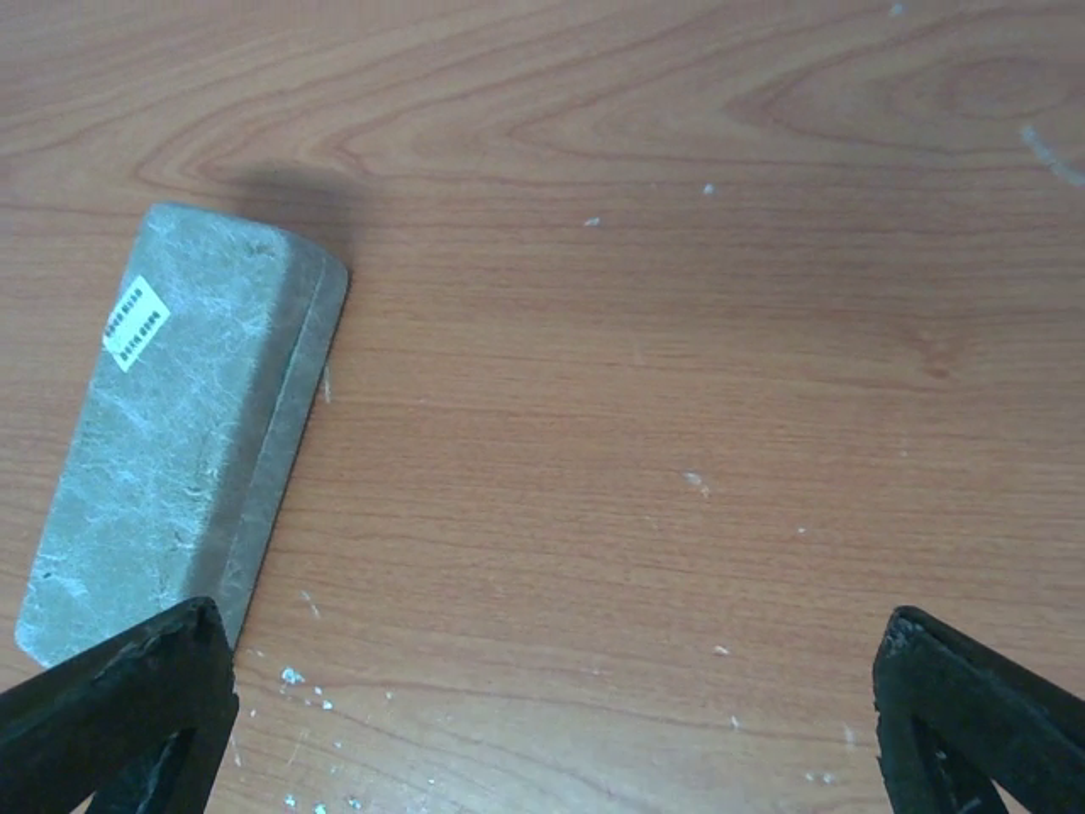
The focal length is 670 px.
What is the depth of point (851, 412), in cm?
17.5
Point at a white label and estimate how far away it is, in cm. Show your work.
Location: (141, 312)
Opposite edges: (110, 353), (155, 293)
Size in the image = √((155 − 110)² + (353 − 293)²) = 75 px
True size ≈ 2.6 cm
Distance = focal length × true size ÷ size in the image = 670 × 2.6 ÷ 75 = 23.2 cm
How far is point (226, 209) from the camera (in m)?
0.254
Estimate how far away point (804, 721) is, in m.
0.171
